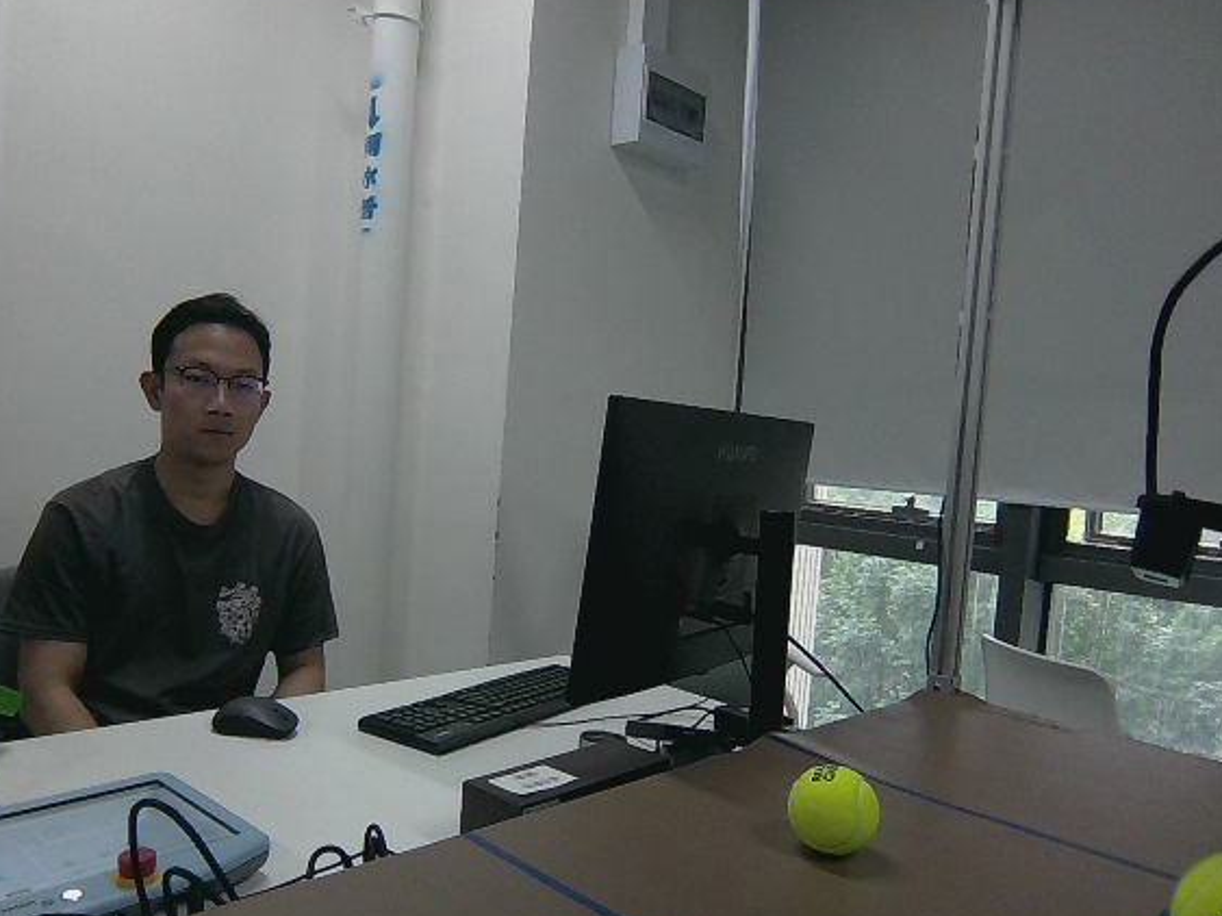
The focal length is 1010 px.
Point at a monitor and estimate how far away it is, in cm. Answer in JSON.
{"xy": [686, 584], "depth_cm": 113.5}
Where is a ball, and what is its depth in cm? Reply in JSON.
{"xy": [836, 817], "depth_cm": 75.9}
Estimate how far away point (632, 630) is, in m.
1.065
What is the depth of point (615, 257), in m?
2.524
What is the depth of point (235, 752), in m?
1.180
